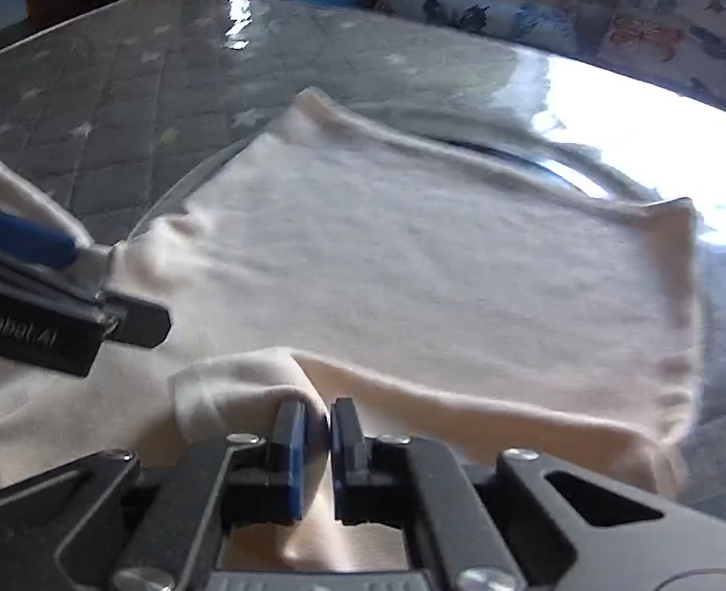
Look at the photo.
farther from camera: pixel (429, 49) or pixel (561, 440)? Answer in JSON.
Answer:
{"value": "pixel (429, 49)"}
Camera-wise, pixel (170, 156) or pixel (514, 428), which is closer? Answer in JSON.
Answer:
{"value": "pixel (514, 428)"}
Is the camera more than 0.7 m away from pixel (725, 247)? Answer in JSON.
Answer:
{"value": false}
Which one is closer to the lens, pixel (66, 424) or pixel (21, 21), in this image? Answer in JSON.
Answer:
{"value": "pixel (66, 424)"}
